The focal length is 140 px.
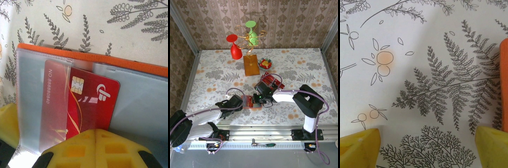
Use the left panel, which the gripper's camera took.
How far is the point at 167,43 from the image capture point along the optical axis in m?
0.07

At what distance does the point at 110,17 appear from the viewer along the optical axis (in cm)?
8.2

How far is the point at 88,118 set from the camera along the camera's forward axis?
0.09 meters

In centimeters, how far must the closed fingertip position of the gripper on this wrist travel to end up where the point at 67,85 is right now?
3.9

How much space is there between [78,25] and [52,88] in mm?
49

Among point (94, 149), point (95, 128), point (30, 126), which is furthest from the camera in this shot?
point (30, 126)

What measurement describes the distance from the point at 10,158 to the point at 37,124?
0.04 meters

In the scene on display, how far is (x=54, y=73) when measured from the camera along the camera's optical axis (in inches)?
3.88

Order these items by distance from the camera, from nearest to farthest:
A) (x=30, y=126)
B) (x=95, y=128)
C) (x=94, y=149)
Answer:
(x=94, y=149), (x=95, y=128), (x=30, y=126)

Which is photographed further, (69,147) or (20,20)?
(20,20)

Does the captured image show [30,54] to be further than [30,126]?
No

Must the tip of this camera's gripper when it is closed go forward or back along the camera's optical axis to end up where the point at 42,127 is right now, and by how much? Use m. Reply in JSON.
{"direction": "forward", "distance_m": 0.024}

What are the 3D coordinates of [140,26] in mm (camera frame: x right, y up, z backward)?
(31, 31, -72)

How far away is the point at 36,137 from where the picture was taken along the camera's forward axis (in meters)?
0.12

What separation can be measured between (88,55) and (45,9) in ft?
0.21

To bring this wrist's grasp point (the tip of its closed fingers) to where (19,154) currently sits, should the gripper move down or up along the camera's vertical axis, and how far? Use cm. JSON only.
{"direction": "down", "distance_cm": 6.8}

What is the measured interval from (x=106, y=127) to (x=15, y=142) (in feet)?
0.30

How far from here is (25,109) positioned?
0.403 feet

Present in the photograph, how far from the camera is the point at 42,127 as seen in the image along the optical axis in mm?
117

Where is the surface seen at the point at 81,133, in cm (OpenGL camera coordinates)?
(-0.1, -3.0, -8.3)

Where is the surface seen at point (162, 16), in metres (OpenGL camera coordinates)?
(0.039, 0.034, -0.065)

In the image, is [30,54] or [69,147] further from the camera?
[30,54]

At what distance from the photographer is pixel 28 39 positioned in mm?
139

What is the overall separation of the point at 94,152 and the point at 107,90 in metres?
0.04

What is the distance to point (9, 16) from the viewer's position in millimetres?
152

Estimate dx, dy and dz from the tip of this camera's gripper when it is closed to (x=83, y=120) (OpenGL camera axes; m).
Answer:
(-0.008, 0.010, -0.002)
